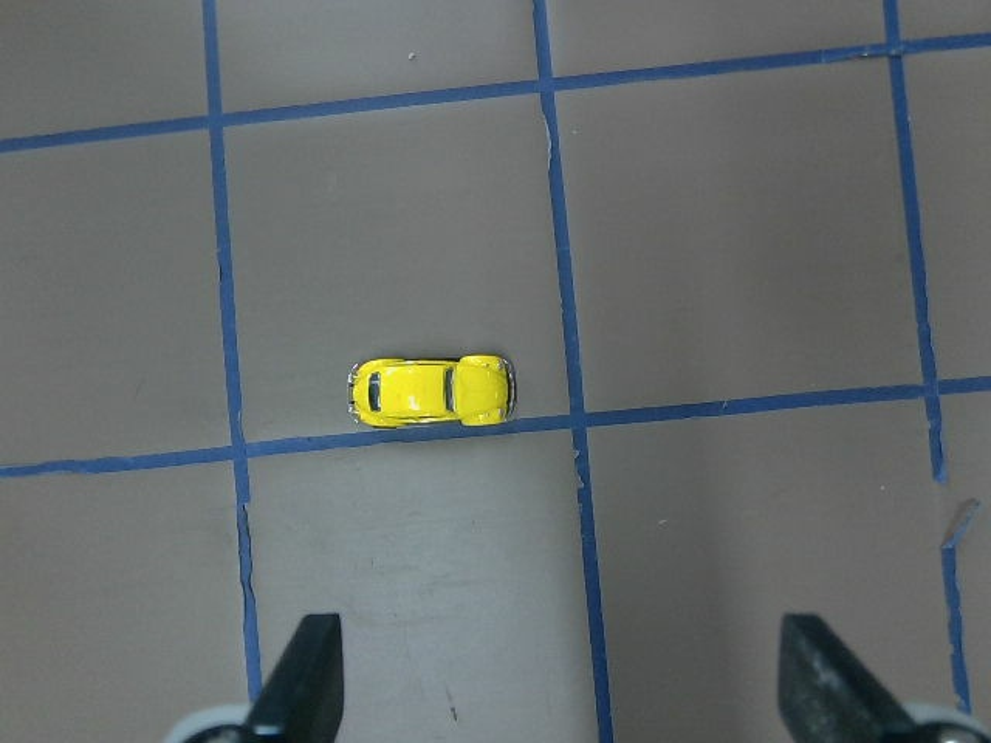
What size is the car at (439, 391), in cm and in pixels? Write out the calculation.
True span ≈ 11.2 cm
Edges: (348, 394), (514, 389)
Apparent span = √((514 − 348)² + (394 − 389)²) = 166 px
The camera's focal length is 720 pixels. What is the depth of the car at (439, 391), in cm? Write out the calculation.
Depth = focal length × true span ÷ apparent span = 720 × 11.2 ÷ 166 = 48.6 cm
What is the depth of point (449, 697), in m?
0.498
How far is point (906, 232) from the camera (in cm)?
49.5
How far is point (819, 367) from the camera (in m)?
0.495
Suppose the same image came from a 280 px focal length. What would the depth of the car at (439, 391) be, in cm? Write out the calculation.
Depth = focal length × true span ÷ apparent span = 280 × 11.2 ÷ 166 = 18.9 cm
